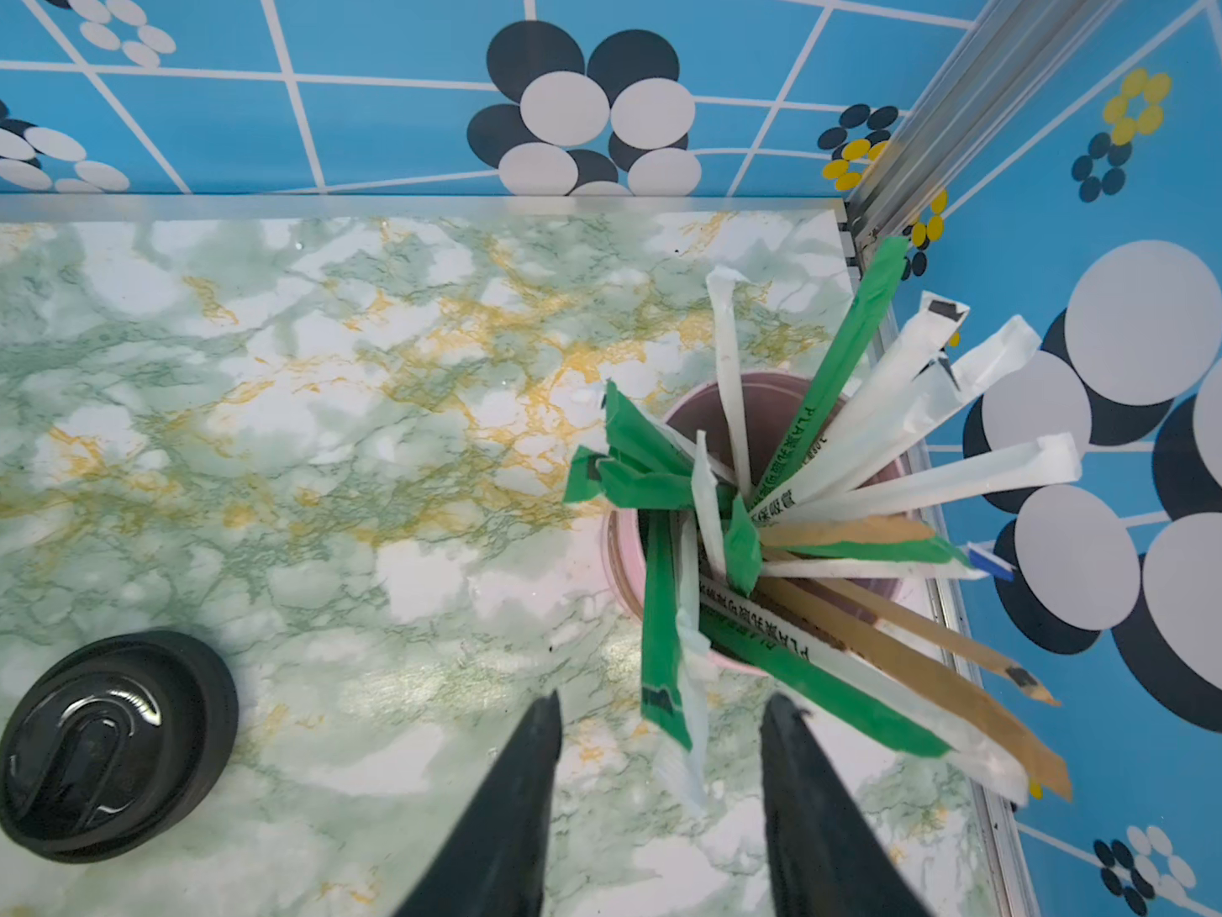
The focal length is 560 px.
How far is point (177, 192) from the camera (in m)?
0.375
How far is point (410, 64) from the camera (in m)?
0.319
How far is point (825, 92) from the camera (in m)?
0.378
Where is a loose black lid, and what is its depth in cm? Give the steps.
Location: (112, 745)
Endpoints: (63, 659), (163, 831)
Apparent size = √((163 - 63)² + (831 - 659)²) = 199 px
Real size ≈ 9.1 cm
Distance = focal length × real size / apparent size = 560 × 9.1 / 199 = 25.6 cm
